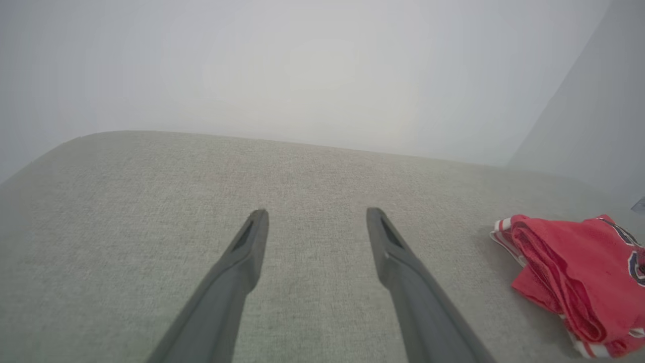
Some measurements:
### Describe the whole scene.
Two dark gripper fingers reach in from the bottom over a wide, grey-beige surface with a fine texture. A crumpled red cloth with white edges lies at the right side, partly cut off by the frame. Plain pale walls rise behind the surface.

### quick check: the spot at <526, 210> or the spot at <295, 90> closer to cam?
The spot at <526, 210>.

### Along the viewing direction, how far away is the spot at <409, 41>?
507 millimetres.

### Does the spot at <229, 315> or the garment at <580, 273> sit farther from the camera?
The garment at <580, 273>.

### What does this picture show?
It shows an open two-fingered gripper above a mostly bare greyish surface, with a folded red and white cloth item off to the right.

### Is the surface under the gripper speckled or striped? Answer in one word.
Speckled

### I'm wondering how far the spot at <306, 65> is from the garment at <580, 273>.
509 millimetres.

